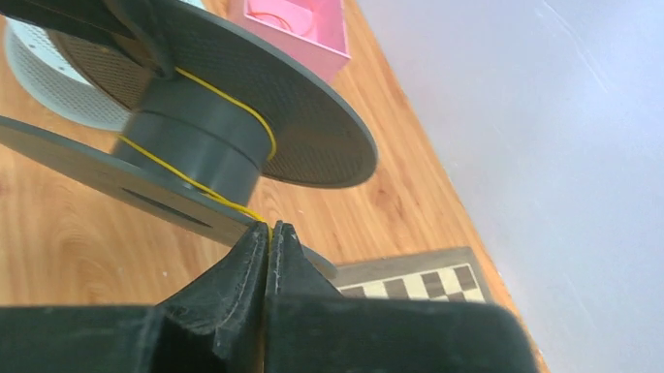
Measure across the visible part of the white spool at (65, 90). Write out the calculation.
Actual size ≈ 14.2 cm
Edges: (5, 31), (106, 129)
Apparent size = √((106 − 5)² + (129 − 31)²) = 141 px
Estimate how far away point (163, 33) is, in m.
0.166
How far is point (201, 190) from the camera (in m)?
0.199
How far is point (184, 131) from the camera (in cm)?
20.0
